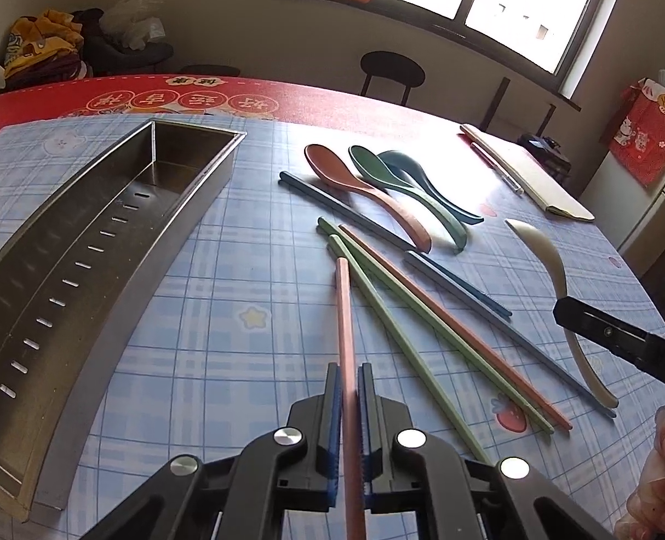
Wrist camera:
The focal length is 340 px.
Which is more close to camera, pixel (577, 285) or pixel (185, 435)?
Pixel (185, 435).
How far is pixel (135, 350) away from the steel-grey tray located at (92, 228)?
About 4.4 inches.
Quick one: depth of the pink chopstick located at (347, 338)?
About 5.6 inches.
